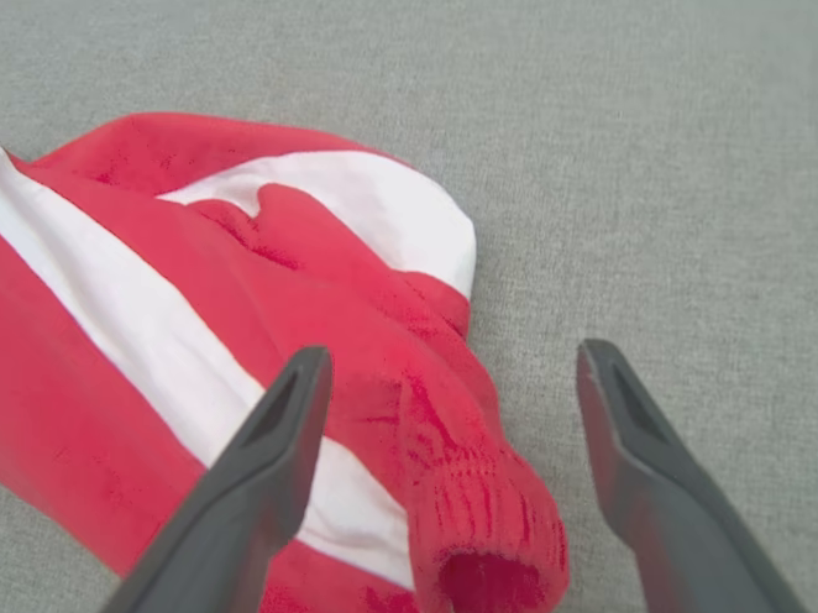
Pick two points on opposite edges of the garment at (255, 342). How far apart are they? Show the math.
Physical span ~ 15.6 cm
Edges: (99, 555), (391, 158)
Span in pixels = sqrt((391 - 99)**2 + (555 - 158)**2) = 493 px
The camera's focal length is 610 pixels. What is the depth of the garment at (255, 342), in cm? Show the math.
Distance = focal length * physical span / span in pixels = 610 * 15.6 / 493 = 19.3 cm
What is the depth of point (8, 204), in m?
0.206
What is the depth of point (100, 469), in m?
0.183
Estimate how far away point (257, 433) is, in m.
0.083
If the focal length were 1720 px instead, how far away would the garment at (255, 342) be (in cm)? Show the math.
Distance = focal length * physical span / span in pixels = 1720 * 15.6 / 493 = 54.4 cm
